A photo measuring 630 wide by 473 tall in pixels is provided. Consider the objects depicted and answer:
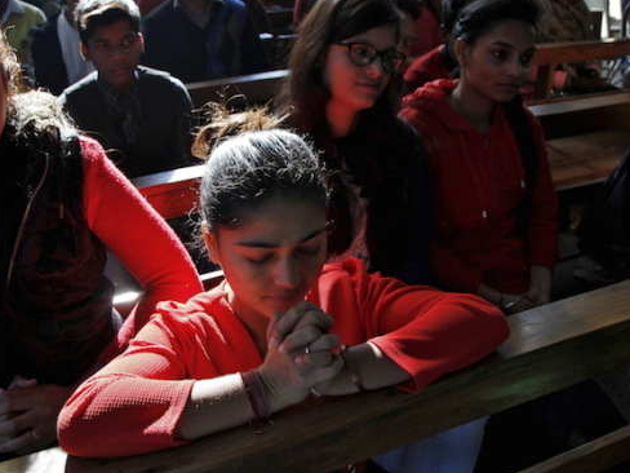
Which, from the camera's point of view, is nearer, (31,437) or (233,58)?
(31,437)

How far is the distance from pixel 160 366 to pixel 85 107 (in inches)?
61.5

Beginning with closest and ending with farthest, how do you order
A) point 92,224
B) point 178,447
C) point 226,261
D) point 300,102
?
point 178,447 → point 226,261 → point 92,224 → point 300,102

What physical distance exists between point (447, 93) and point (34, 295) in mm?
1565

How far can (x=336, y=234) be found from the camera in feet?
5.59

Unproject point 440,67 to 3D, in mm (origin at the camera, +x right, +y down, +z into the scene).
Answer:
(671, -909, 2953)

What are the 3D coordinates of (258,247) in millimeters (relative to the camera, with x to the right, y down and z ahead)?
(-106, 20, 999)

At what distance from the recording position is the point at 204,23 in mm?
3192

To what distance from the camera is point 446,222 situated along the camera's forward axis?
1997mm

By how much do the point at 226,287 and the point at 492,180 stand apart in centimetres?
119

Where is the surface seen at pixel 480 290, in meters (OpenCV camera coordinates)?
(0.59, 0.19, 2.00)

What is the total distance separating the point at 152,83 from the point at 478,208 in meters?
1.44

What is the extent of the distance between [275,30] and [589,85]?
3.29m

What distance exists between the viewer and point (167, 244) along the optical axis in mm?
1339

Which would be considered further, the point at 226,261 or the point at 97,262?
the point at 97,262

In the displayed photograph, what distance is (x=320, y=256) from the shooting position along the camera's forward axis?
3.45ft

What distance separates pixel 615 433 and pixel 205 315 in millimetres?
1037

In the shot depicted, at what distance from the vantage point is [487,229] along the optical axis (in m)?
2.03

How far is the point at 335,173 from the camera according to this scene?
169 cm

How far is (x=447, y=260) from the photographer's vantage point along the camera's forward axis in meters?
1.99

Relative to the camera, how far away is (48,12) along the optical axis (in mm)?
4492

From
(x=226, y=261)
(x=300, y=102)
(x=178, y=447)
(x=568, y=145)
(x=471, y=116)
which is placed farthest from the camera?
(x=568, y=145)

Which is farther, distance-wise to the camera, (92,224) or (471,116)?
(471,116)
